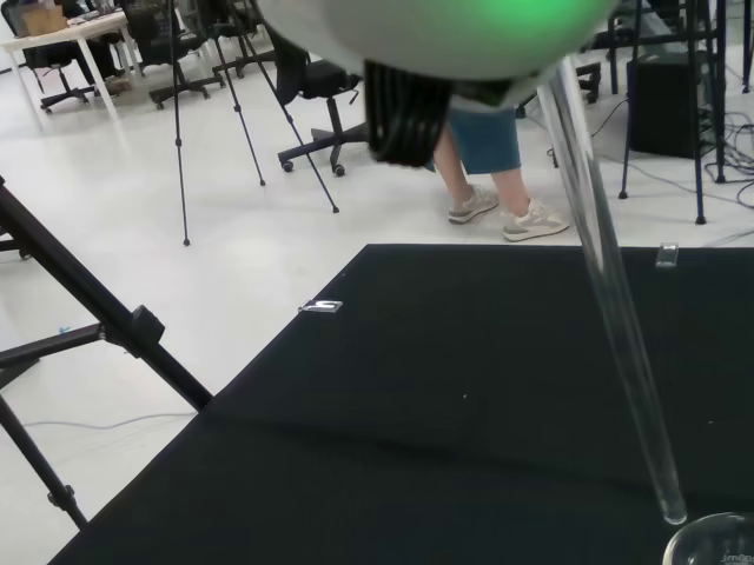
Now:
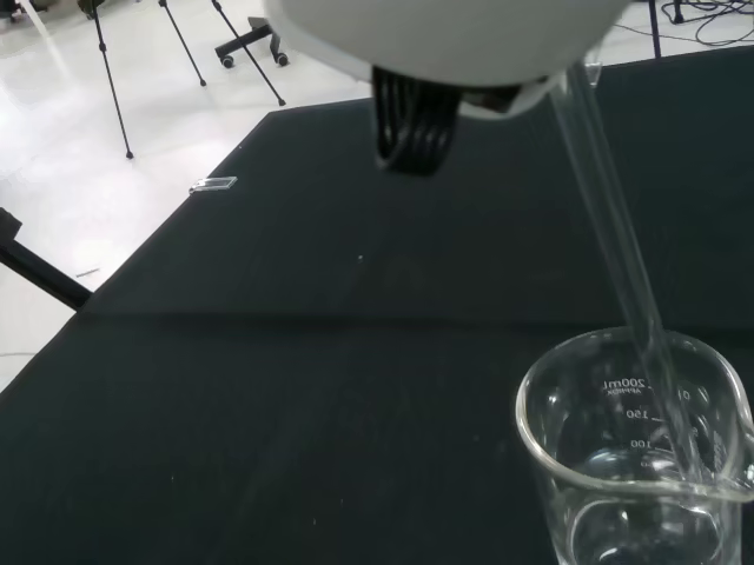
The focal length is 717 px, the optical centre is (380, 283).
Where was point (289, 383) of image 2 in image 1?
[406, 508]
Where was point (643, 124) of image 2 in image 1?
[724, 307]
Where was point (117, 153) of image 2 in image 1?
[175, 239]
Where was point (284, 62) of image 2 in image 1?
[341, 173]
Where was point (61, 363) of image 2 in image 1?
[189, 459]
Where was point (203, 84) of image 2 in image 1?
[262, 184]
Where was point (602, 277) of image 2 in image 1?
[695, 448]
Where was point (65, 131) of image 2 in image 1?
[126, 212]
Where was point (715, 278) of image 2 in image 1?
out of view
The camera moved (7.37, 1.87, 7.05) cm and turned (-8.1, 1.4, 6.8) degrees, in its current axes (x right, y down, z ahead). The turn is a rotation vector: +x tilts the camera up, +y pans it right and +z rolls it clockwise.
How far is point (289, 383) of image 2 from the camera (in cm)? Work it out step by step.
Match in image 1: (406, 508)
Lens distortion: small
With the camera's turn undone = (406, 508) rotated by (8.1, -1.4, -6.8) degrees = (408, 397)
Parallax in x = 408 − 289 = 119 px
Pixels from centre = 408 − 380 = 28 px
Depth = (focal length × move right − pixels from centre × move ahead) / parallax = (717 × 7.37 − 28 × 7.05) / 119 = (5284.29 − 197.4) / 119 = 5086.89 / 119 = 42.7 cm
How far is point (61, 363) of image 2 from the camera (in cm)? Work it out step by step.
Match in image 1: (189, 459)
Lens distortion: small
With the camera's turn undone = (189, 459) rotated by (8.1, -1.4, -6.8) degrees = (191, 377)
Parallax in x = 191 − 61 = 130 px
Pixels from centre = 191 − 380 = -189 px
Depth = (focal length × move right − pixels from centre × move ahead) / parallax = (717 × 7.37 − (-189) × 7.05) / 130 = (5284.29 − (-1332.45)) / 130 = 6616.74 / 130 = 50.9 cm
